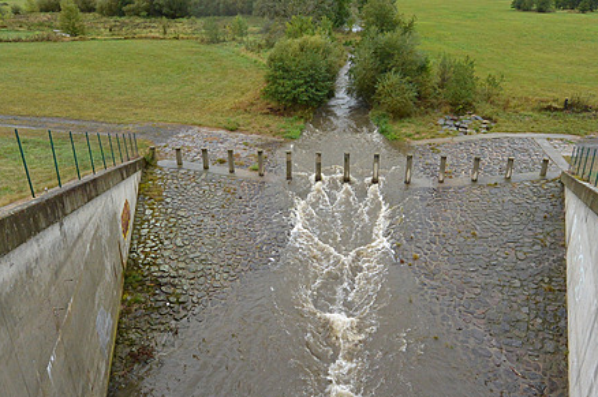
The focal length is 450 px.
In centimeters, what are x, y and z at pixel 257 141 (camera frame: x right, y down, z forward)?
(-238, -335, 2583)

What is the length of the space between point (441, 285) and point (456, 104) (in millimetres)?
20238

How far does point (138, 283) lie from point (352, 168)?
11.9m

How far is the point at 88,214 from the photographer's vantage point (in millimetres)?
11666

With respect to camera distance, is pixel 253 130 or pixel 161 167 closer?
pixel 161 167

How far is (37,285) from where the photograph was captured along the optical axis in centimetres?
837

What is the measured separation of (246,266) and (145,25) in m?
71.1

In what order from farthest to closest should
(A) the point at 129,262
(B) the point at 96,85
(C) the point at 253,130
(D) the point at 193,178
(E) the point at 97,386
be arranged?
(B) the point at 96,85, (C) the point at 253,130, (D) the point at 193,178, (A) the point at 129,262, (E) the point at 97,386

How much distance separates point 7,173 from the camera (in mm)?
10912

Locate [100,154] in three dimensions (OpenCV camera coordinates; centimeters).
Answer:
(-680, -154, 1576)

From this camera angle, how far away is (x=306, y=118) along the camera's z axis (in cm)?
3102

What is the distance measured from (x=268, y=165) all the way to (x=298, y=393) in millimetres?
12916

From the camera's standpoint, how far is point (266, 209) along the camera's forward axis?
18237 mm

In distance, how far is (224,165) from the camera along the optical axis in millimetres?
21512

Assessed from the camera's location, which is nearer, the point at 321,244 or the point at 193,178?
the point at 321,244

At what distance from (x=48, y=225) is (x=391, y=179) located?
14.9 meters

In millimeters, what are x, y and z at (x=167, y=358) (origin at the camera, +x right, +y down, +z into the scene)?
(-3335, 4042, 11992)

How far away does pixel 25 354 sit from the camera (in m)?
7.64

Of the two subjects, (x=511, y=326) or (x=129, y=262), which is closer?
(x=511, y=326)

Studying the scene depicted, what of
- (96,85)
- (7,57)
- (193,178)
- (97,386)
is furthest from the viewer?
(7,57)

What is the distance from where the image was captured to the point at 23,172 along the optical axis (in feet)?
36.1

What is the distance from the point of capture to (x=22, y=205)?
8.65m

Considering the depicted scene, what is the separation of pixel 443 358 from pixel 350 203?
8.41 metres
